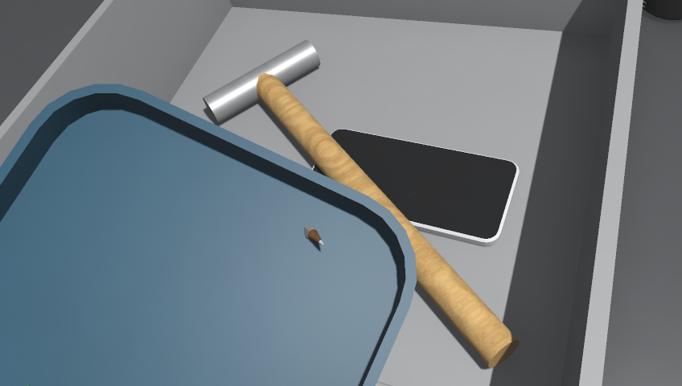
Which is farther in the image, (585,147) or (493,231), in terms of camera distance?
(585,147)

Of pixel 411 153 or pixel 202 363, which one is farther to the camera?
pixel 411 153

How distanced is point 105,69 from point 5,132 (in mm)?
106

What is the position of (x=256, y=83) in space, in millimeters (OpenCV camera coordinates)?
(-75, -99, 545)

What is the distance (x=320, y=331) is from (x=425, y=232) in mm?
143

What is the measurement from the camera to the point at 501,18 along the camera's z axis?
558mm

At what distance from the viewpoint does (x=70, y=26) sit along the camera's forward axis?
698 millimetres

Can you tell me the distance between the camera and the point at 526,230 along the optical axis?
0.435 metres

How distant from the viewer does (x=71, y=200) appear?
1.155ft

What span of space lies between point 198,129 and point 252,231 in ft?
0.218

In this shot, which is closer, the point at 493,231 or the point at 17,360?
the point at 17,360

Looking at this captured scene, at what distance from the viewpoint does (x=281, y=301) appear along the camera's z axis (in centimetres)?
34.0

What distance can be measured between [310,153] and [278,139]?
51 mm

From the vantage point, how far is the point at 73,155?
1.181 ft

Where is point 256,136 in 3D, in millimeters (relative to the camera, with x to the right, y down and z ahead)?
(-75, -50, 538)

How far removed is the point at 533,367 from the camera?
1.240 ft

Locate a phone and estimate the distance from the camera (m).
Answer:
(437, 184), 0.463 m

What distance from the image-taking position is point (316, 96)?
0.554m
